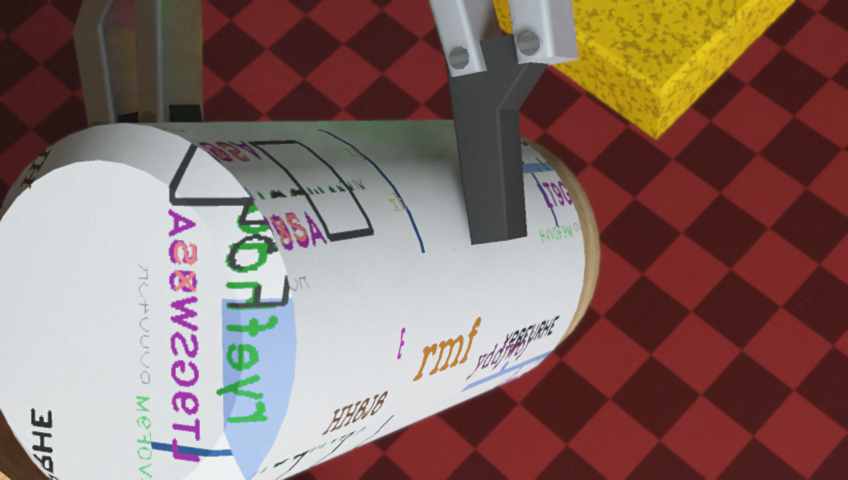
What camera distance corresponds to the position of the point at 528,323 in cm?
29.8

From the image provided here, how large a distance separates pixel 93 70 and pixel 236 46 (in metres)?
1.143

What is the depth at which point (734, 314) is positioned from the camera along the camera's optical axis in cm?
124.1

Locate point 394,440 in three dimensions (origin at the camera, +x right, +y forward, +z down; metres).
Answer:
(-0.027, 1.214, 0.181)

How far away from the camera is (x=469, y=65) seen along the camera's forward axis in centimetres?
26.2

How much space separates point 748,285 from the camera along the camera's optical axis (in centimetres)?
125.3

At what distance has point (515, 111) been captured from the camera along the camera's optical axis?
0.886 ft

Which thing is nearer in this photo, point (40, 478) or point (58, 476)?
point (58, 476)

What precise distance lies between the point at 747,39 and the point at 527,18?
23.5cm

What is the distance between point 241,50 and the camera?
4.683ft

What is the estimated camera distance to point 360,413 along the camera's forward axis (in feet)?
0.788

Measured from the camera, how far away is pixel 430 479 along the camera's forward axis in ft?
3.919

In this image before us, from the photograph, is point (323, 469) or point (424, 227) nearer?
point (424, 227)

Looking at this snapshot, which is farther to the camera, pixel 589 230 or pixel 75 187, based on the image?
pixel 589 230

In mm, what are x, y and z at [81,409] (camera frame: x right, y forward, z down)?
(-57, 225, 28)

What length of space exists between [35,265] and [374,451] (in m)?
1.002

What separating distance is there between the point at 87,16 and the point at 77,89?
1.159 meters
